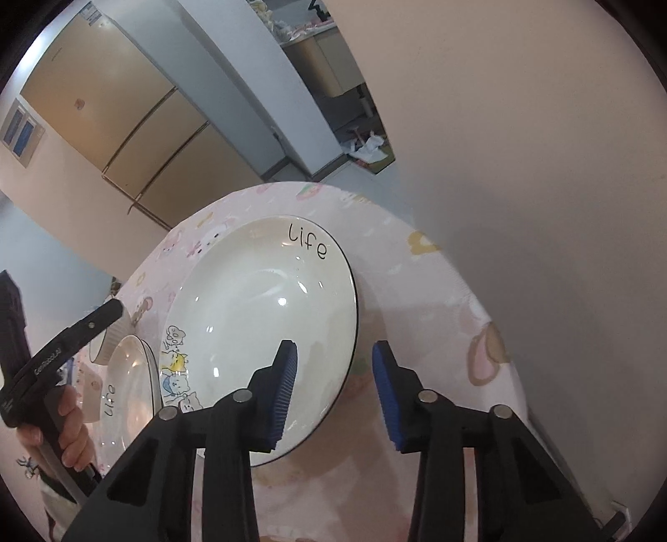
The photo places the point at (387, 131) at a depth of 34 cm.
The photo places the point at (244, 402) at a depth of 7 cm.
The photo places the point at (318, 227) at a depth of 18 cm.
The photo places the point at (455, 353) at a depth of 13 cm.
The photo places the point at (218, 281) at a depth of 24 cm.
